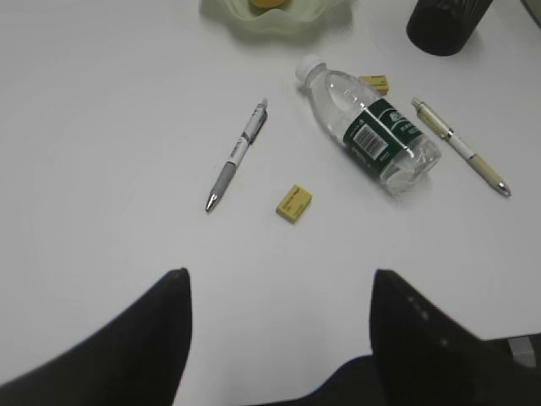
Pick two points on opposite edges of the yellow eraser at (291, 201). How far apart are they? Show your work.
True size ≈ 2.2 cm
Edges: (285, 197), (304, 210)
Apparent size = √((304 - 285)² + (210 - 197)²) = 23 px
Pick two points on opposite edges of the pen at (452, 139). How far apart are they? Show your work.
True size ≈ 14.4 cm
Edges: (412, 100), (510, 195)
Apparent size = √((510 - 412)² + (195 - 100)²) = 136 px
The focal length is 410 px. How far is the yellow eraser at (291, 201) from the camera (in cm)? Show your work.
Distance from the camera = focal length × true size / apparent size = 410 × 2.2 / 23 = 39.2 cm
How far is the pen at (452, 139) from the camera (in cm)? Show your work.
Distance from the camera = focal length × true size / apparent size = 410 × 14.4 / 136 = 43.4 cm
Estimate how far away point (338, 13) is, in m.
0.550
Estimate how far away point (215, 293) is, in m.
0.357
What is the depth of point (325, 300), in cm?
36.4
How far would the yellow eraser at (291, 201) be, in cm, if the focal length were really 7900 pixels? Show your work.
Distance from the camera = focal length × true size / apparent size = 7900 × 2.2 / 23 = 755.7 cm
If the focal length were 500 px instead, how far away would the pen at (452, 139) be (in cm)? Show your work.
Distance from the camera = focal length × true size / apparent size = 500 × 14.4 / 136 = 52.9 cm
